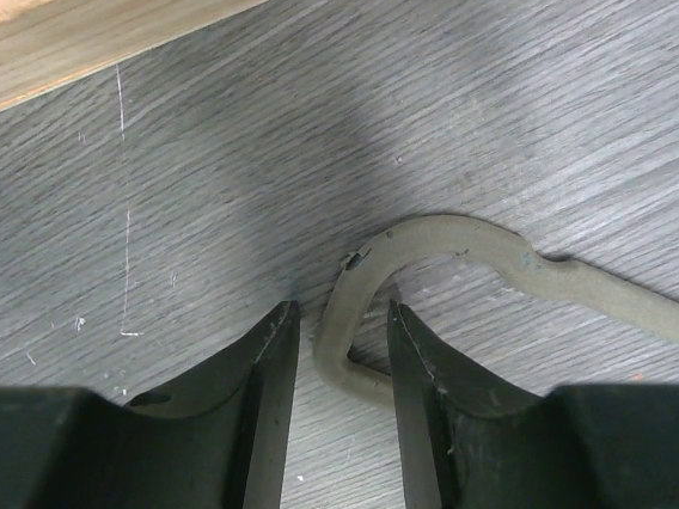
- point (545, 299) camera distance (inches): 5.5
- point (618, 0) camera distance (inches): 4.6
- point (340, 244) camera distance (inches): 5.7
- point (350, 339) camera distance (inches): 5.9
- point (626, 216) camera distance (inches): 5.3
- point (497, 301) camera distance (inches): 5.7
